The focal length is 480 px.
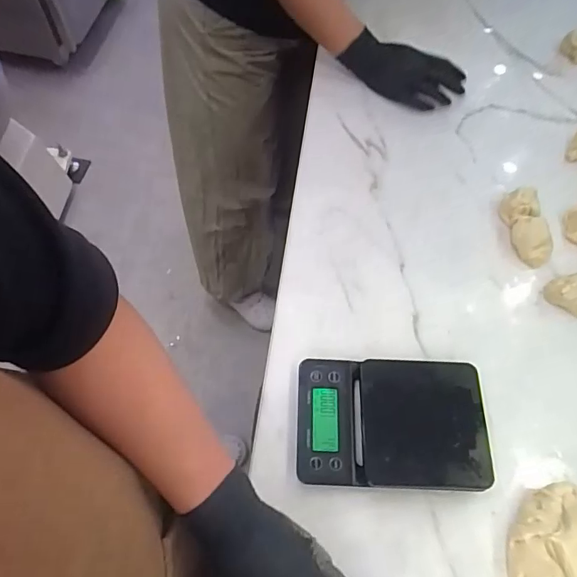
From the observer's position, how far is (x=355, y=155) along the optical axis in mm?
690

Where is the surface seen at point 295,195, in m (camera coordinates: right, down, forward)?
(0.009, -0.127, 0.652)

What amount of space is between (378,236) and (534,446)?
300 millimetres

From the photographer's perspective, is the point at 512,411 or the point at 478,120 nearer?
the point at 512,411

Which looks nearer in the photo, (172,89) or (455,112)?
(455,112)

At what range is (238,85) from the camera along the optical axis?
912 millimetres

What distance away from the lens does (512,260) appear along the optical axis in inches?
23.91

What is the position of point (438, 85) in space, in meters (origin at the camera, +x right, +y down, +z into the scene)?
(0.221, -0.298, 0.705)

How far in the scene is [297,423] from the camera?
0.504 meters

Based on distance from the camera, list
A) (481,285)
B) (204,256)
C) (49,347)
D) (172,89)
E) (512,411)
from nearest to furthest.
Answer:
(49,347) → (512,411) → (481,285) → (172,89) → (204,256)

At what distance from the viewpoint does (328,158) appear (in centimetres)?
68.1

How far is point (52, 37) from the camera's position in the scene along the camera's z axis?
228.5 cm

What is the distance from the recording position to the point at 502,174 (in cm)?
68.9

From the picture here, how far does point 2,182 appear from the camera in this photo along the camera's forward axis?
289mm

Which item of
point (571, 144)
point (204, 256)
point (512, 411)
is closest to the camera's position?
point (512, 411)

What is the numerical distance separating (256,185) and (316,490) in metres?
0.785

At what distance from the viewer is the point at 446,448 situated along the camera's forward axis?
475 millimetres

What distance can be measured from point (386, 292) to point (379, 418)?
6.34 inches

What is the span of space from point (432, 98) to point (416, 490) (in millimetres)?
552

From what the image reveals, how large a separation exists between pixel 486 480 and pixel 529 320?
0.209 meters

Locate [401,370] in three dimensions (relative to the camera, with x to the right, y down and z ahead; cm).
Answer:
(12.2, 8.8, 51.8)

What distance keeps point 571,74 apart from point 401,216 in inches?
16.88
